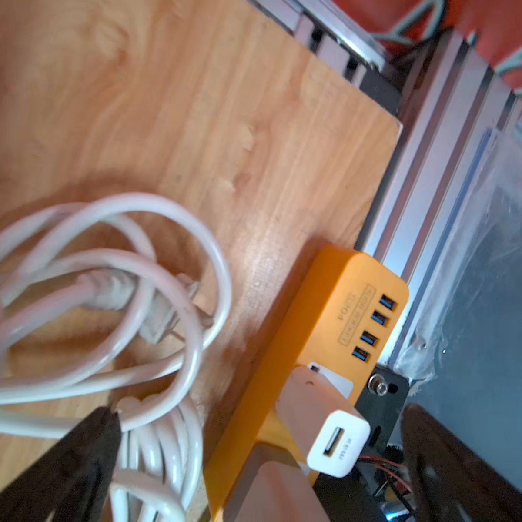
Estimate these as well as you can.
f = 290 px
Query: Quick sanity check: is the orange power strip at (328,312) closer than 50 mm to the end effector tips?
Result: No
